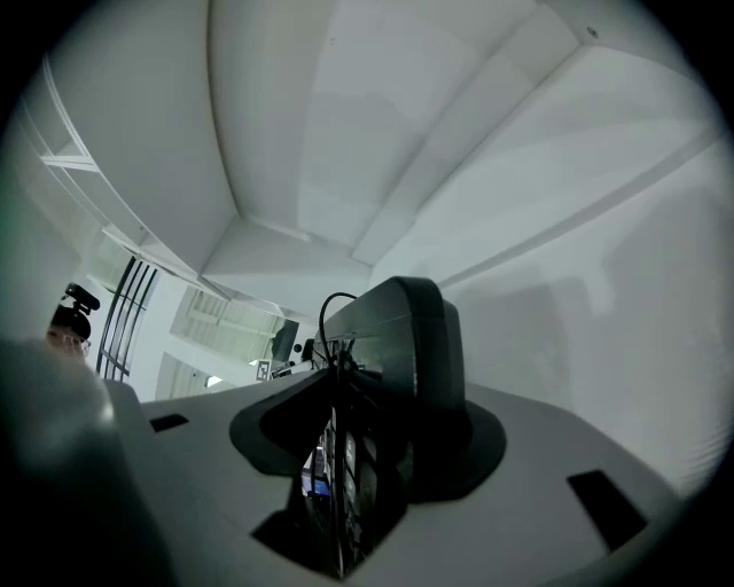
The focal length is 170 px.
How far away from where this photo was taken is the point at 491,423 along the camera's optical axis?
4.5 cm

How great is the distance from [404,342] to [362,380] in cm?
4.0

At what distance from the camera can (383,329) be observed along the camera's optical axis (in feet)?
0.219

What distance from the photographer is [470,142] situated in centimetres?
13.9

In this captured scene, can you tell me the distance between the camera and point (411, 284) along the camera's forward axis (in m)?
0.056

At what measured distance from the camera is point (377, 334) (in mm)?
71

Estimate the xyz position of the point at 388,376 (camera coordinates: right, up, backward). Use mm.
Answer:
(8, -33, -61)

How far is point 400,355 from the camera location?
0.055 metres

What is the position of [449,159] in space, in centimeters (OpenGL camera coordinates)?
(9.6, 15.0, -16.2)

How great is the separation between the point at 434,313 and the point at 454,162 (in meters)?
0.207

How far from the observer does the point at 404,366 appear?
53 millimetres

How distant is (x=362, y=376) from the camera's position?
81 millimetres

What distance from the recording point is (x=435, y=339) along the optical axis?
5.1cm

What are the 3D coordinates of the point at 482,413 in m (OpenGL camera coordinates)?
(0.046, -0.049, -0.052)
